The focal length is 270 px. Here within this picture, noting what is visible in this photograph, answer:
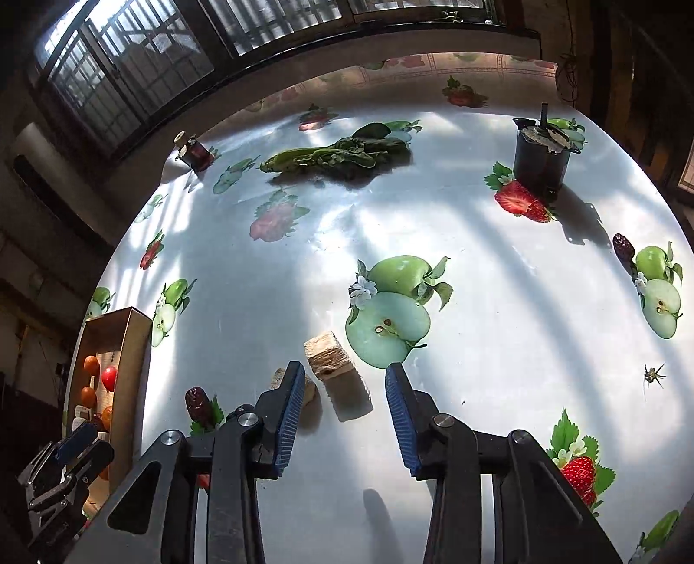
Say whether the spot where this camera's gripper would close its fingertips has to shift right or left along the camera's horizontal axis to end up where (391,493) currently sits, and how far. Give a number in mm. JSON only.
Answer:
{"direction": "right", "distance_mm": 29}

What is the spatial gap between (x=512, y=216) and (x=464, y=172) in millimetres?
75

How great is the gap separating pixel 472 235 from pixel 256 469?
0.711 feet

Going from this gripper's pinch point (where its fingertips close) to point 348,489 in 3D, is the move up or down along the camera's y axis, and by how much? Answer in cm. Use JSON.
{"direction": "down", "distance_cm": 8.5}

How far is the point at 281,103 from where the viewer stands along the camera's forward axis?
0.420 metres

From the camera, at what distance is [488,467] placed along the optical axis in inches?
2.42

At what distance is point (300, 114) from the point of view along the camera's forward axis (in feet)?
1.377

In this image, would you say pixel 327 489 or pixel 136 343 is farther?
pixel 136 343

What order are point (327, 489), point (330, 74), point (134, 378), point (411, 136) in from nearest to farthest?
1. point (327, 489)
2. point (134, 378)
3. point (411, 136)
4. point (330, 74)

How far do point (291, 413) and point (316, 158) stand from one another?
0.291m

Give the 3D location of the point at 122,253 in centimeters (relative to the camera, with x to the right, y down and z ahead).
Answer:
(-45.1, -9.4, 40.1)

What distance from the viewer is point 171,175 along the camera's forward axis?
0.497 metres

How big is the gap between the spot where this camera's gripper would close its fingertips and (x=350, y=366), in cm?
3.4

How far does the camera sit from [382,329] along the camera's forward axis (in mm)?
186

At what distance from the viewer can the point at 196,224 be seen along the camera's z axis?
347mm

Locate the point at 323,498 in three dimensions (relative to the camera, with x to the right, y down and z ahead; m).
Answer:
(-0.013, 0.131, 0.140)

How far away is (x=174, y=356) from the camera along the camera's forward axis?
0.237 metres

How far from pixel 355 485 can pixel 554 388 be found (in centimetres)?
14.5

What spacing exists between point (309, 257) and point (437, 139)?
224 millimetres

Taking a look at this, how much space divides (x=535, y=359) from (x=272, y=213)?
29.3 cm

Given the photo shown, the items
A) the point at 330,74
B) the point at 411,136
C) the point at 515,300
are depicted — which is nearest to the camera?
the point at 515,300

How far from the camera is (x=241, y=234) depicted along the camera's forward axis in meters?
0.292

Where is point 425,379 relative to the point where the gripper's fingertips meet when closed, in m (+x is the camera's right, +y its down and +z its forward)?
(0.052, 0.015, 0.031)

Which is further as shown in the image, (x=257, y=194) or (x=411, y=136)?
(x=257, y=194)

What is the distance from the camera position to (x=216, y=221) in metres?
0.328

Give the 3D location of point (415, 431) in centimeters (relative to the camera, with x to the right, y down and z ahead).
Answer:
(2.2, 4.1, 7.3)

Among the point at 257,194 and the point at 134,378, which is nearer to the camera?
the point at 134,378
